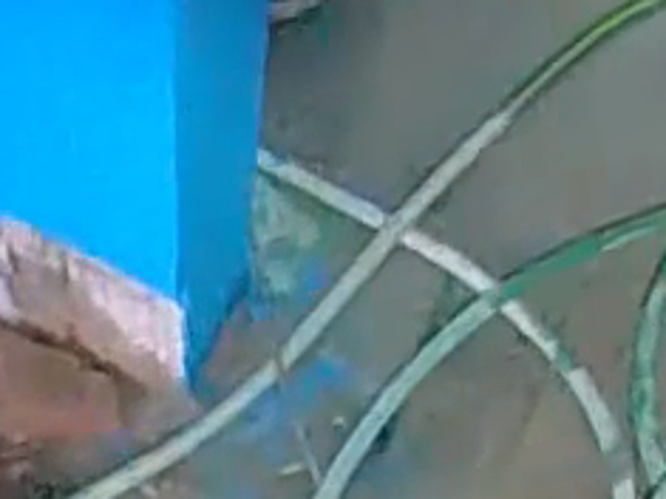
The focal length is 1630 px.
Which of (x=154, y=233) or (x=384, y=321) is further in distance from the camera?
(x=384, y=321)

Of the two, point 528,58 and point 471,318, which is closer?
point 471,318

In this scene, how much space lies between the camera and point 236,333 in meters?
1.542

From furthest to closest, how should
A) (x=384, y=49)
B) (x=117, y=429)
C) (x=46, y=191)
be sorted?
(x=384, y=49) > (x=117, y=429) > (x=46, y=191)

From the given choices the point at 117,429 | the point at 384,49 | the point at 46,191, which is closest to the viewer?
the point at 46,191

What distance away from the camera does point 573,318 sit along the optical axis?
61.61 inches

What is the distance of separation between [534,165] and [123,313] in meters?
0.502

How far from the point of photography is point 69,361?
1.446 metres

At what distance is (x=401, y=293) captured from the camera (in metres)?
1.560

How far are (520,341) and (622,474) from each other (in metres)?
0.155

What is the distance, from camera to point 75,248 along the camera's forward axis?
4.363 feet

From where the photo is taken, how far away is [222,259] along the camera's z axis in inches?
52.25

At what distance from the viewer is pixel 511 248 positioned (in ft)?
5.275

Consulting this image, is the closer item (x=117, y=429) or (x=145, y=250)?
(x=145, y=250)

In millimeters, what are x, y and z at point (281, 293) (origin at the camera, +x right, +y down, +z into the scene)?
(-49, 42, 1579)

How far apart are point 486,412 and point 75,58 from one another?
1.685 feet

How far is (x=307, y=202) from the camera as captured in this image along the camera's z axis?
1.638 metres

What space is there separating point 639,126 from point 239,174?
598 millimetres

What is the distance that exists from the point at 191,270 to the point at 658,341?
1.585 feet

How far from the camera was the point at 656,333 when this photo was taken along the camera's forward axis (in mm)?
1566

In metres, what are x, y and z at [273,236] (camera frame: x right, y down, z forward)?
(-0.059, -0.013, 1.624)

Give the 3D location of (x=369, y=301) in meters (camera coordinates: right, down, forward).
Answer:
(0.034, 0.049, 1.550)

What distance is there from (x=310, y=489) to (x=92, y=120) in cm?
39.5
